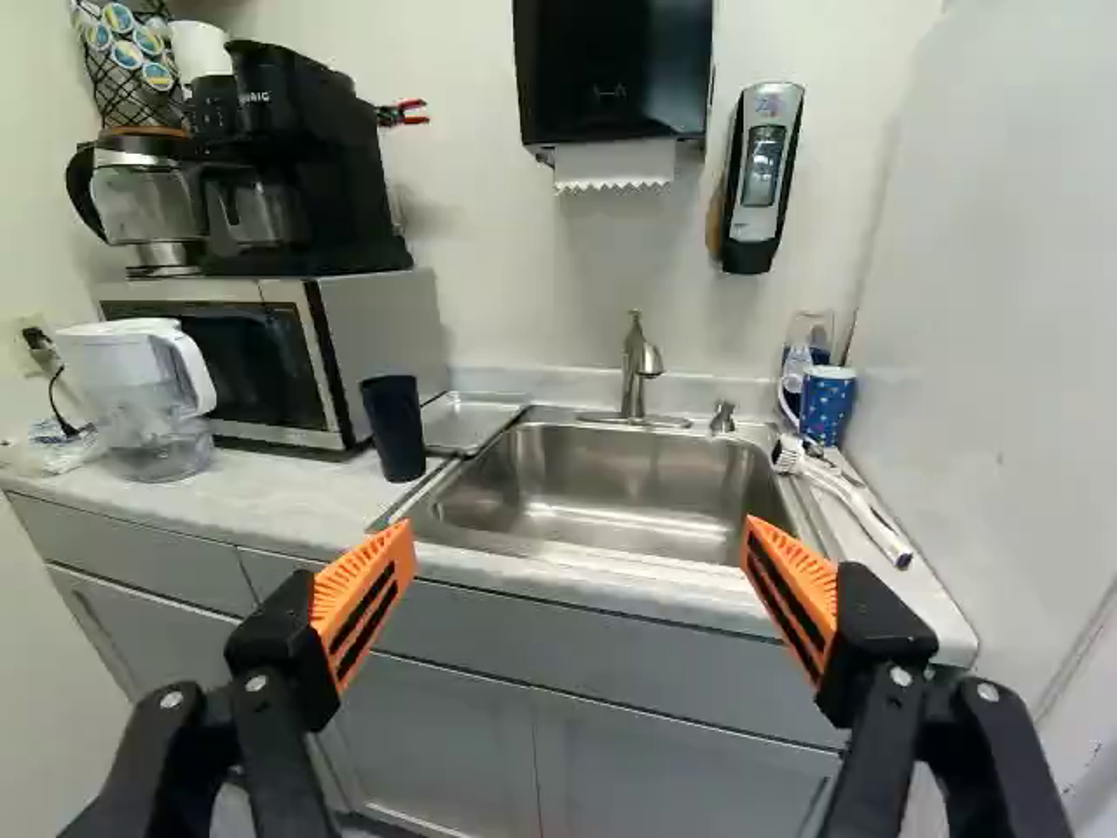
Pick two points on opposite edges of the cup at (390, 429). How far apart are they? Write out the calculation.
Actual span ≈ 7.6 cm
Edges: (373, 432), (421, 424)
Span in the image = √((421 - 373)² + (432 - 424)²) = 49 px
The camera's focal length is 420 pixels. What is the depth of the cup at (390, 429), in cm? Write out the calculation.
Depth = focal length × actual span / span in the image = 420 × 7.6 / 49 = 65.1 cm
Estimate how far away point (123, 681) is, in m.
0.957
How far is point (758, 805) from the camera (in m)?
0.575
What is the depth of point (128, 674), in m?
0.936
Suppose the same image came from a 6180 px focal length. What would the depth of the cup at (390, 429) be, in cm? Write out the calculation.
Depth = focal length × actual span / span in the image = 6180 × 7.6 / 49 = 958.5 cm
